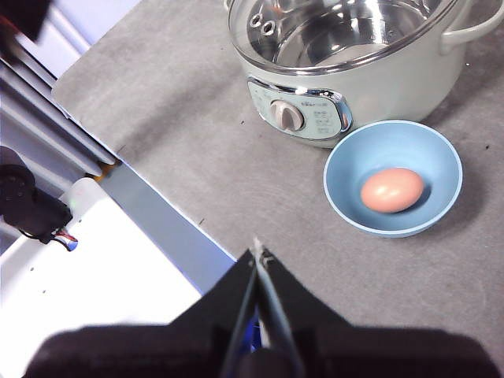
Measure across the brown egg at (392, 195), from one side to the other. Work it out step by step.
Real size ≈ 4.3 cm
Opposite edges: (392, 168), (392, 212)
Apparent size = 212 - 168 = 44 px
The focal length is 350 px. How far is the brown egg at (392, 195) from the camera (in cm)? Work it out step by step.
Distance = focal length × real size / apparent size = 350 × 4.3 / 44 = 34.2 cm
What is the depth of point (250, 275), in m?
0.106
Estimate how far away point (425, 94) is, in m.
0.351
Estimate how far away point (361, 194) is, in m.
0.360
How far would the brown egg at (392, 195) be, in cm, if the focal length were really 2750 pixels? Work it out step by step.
Distance = focal length × real size / apparent size = 2750 × 4.3 / 44 = 268.8 cm
